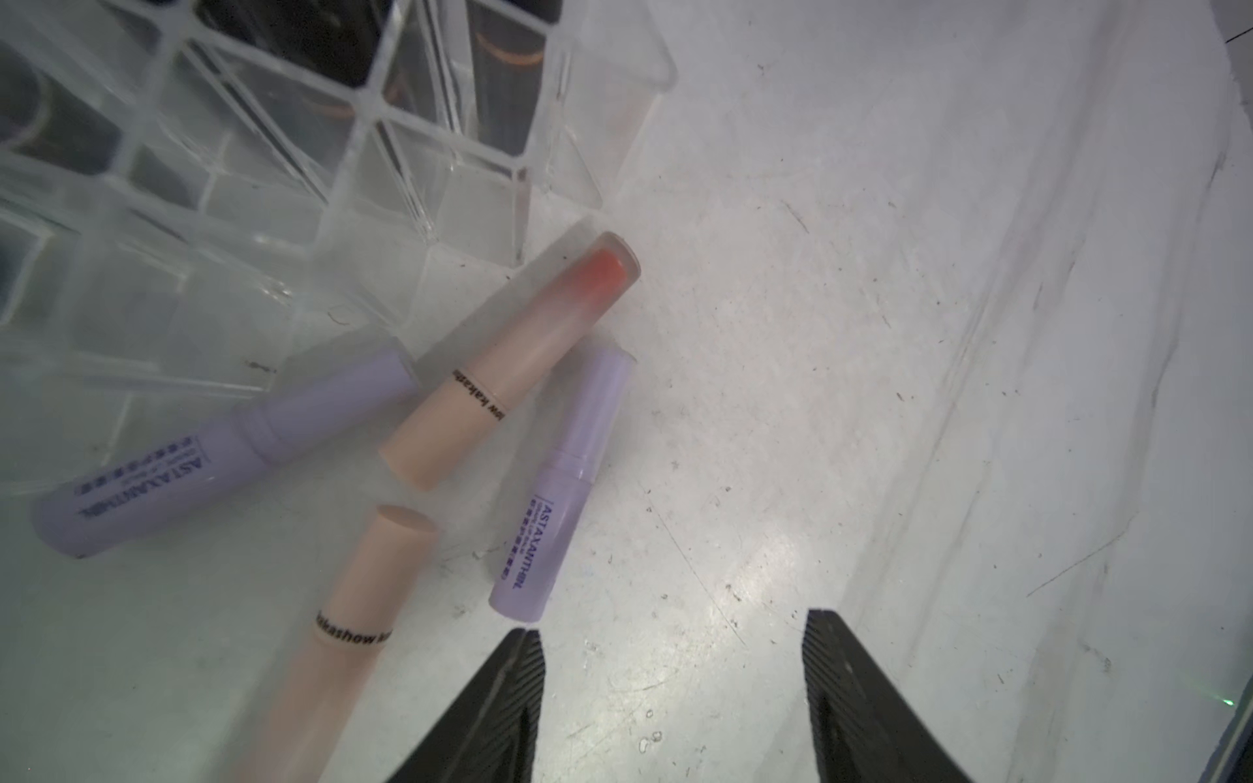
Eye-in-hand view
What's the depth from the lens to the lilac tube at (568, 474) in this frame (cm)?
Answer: 13.0 centimeters
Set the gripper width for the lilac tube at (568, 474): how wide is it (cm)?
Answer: 1.6 centimeters
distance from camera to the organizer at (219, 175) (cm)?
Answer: 11.3 centimeters
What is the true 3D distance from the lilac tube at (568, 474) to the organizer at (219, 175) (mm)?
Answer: 116 millimeters
